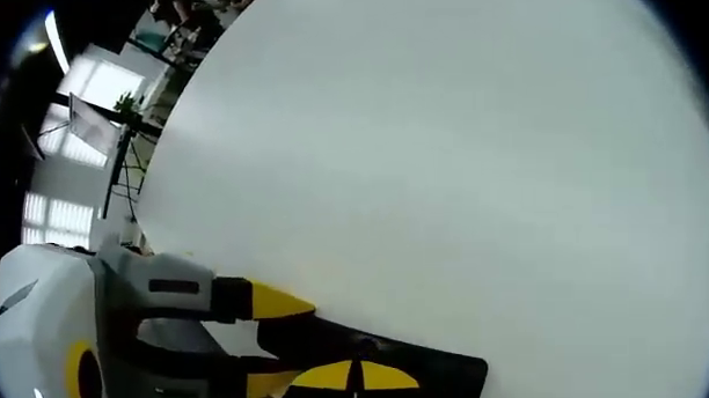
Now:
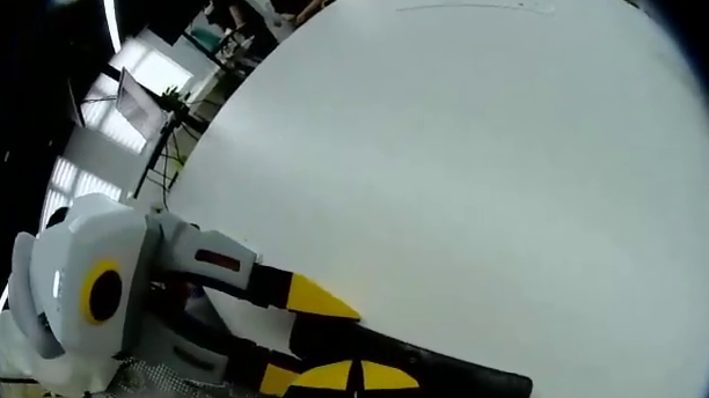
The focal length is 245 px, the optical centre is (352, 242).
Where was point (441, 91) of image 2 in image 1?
[381, 63]
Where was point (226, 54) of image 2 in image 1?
[174, 51]
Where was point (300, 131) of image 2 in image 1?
[246, 123]
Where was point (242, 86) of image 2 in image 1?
[192, 80]
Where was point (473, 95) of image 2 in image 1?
[414, 62]
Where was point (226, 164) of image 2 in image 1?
[183, 167]
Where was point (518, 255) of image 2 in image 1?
[470, 229]
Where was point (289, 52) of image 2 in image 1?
[235, 37]
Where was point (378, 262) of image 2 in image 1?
[330, 250]
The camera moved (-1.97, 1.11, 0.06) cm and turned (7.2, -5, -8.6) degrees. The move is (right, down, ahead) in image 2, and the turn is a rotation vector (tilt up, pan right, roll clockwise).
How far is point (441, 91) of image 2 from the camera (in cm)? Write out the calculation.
Same point in image 1: (381, 63)
Lens distortion: too large to triangulate
Depth by eye ≈ 18.0 cm
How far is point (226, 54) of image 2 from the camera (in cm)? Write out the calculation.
Same point in image 1: (174, 51)
Lens distortion: too large to triangulate
Depth by eye ≈ 130.6 cm
